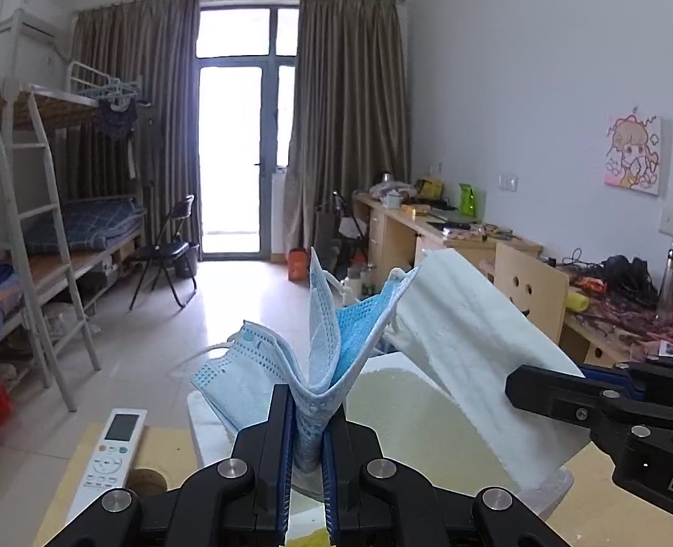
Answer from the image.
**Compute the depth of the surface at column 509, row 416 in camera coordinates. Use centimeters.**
About 14.0 cm.

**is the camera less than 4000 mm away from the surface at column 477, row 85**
Yep.

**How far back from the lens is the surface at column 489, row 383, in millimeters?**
About 149 mm.

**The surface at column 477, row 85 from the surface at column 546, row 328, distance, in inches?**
About 75.8 in.

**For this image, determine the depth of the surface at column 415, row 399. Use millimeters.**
About 262 mm.

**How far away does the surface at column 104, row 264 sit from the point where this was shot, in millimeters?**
About 2494 mm.

